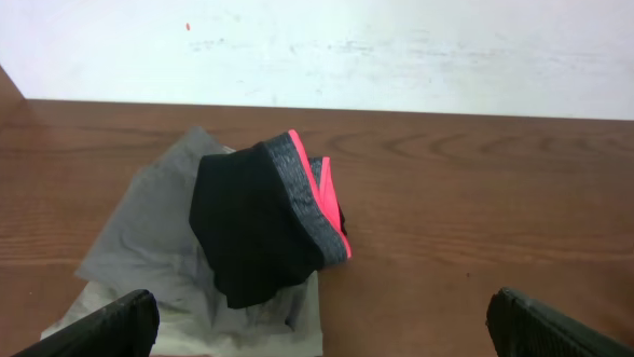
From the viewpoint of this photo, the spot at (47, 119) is 67.3 cm away.
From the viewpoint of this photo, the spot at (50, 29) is 59.6 cm away.
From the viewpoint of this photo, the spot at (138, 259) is 42.0 cm away.
